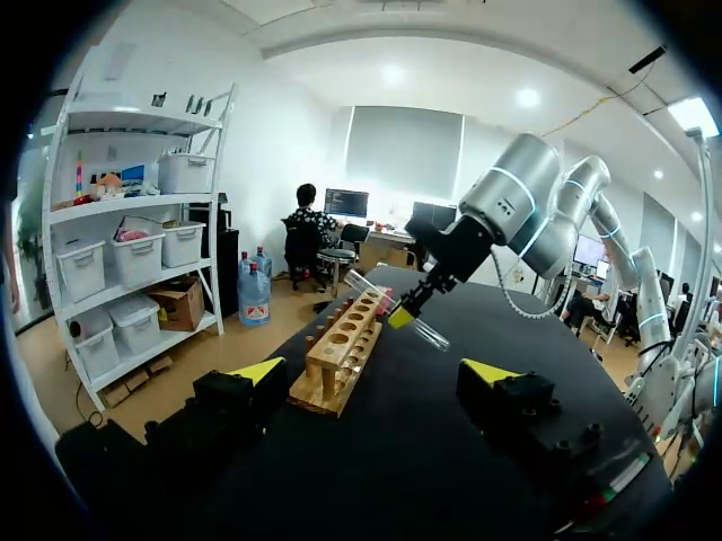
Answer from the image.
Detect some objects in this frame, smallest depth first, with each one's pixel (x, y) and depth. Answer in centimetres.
wooden test tube rack: [339, 352]; 23.6 cm
white plastic storage bin: [182, 244]; 102.4 cm
brown cardboard box: [181, 301]; 107.8 cm
blue water bottle: [254, 286]; 161.8 cm
office chair: [353, 233]; 201.7 cm
office chair: [302, 239]; 222.4 cm
computer monitor: [439, 216]; 271.3 cm
computer monitor: [337, 202]; 295.4 cm

